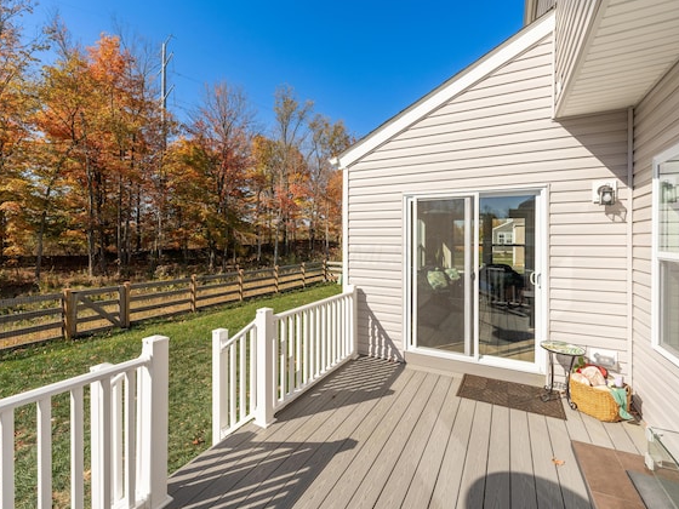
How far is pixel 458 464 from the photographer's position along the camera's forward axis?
83.2 inches

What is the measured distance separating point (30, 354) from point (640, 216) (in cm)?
735

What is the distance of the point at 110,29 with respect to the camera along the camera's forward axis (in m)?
10.1

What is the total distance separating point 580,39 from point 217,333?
294cm

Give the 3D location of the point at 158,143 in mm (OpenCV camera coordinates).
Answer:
(-6554, -4003, 11439)

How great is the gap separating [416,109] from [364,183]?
103 centimetres

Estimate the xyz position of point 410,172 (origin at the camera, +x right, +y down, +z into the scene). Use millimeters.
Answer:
(827, -962, 3785)

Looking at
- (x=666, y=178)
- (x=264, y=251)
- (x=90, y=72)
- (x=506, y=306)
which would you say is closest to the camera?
(x=666, y=178)

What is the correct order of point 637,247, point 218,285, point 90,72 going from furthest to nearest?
point 90,72 → point 218,285 → point 637,247

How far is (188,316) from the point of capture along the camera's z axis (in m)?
6.82

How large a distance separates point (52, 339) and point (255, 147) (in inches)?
472

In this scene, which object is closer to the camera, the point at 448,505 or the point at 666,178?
the point at 448,505

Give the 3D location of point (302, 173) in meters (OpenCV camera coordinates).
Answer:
(-1.94, -4.18, 16.58)

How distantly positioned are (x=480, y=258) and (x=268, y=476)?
2.78 m

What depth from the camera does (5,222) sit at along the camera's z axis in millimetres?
10338

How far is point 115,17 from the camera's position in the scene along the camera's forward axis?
10.1m

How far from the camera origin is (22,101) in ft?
24.8

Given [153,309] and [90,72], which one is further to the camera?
[90,72]

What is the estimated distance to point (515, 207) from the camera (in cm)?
336

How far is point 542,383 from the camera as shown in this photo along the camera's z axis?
321cm

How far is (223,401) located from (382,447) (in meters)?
1.18

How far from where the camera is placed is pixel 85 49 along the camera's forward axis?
956cm
